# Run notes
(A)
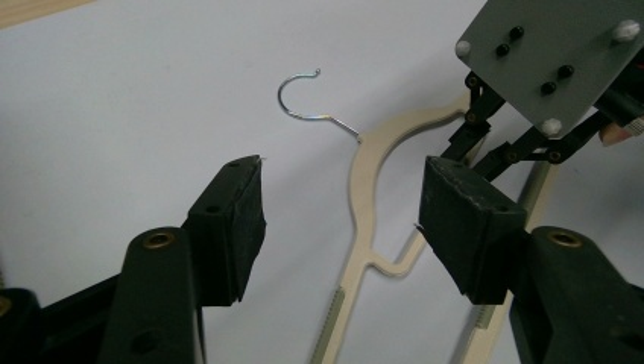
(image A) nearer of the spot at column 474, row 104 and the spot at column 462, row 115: the spot at column 474, row 104
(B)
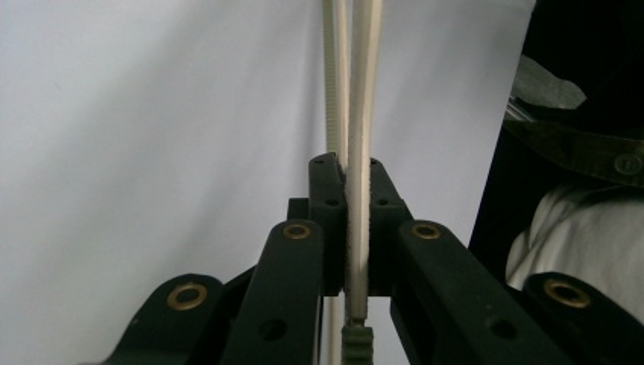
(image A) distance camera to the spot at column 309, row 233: 20.6 cm
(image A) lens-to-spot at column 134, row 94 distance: 24.5 cm
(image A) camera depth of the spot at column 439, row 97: 27.6 cm
